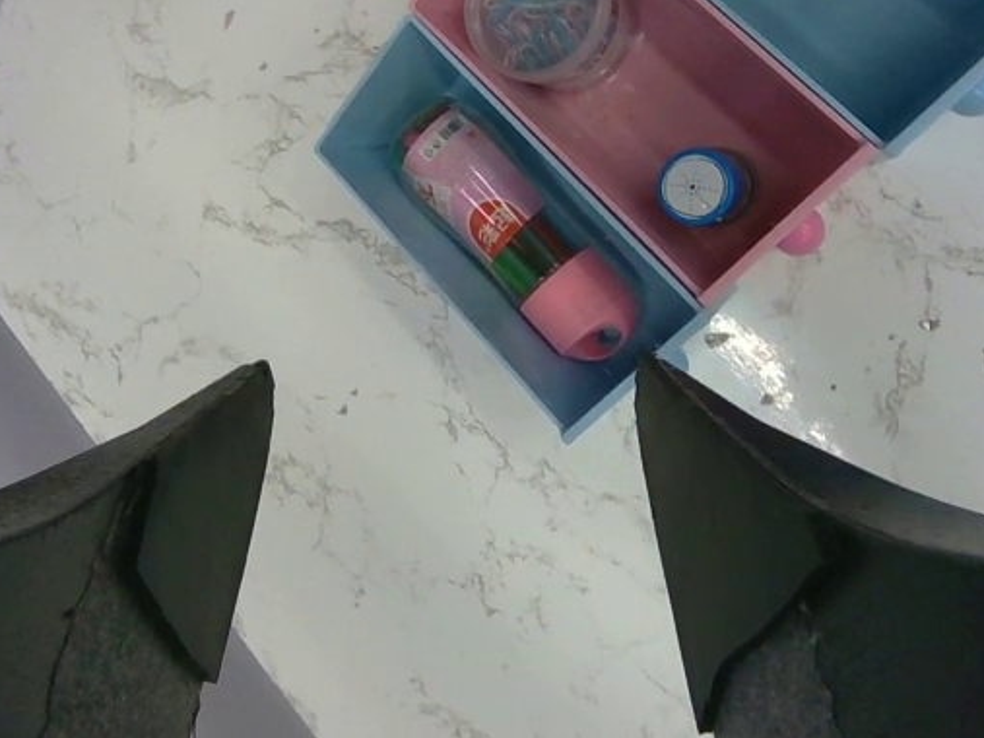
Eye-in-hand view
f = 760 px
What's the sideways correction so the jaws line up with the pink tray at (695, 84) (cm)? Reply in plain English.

The TCP must translate sideways to align with the pink tray at (695, 84), by 10.4 cm right.

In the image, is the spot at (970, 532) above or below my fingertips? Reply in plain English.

In the image, the spot at (970, 532) is below the fingertips.

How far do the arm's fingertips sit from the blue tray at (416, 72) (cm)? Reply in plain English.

The distance from the fingertips to the blue tray at (416, 72) is 21.7 cm.

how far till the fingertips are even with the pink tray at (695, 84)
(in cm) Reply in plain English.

The fingertips would come level with the pink tray at (695, 84) after a forward move of 19.3 cm.

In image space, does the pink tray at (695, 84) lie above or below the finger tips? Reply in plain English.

In the picture, the pink tray at (695, 84) is above the finger tips.

